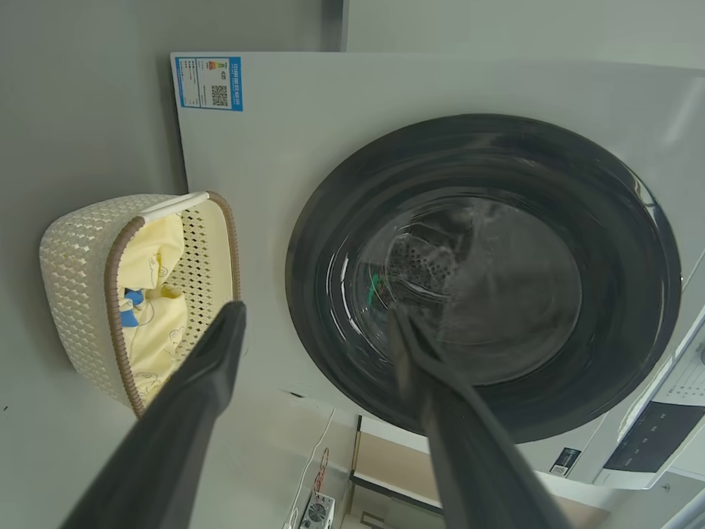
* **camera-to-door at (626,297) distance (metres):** 0.450
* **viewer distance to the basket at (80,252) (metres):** 0.342
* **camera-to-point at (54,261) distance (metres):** 0.360
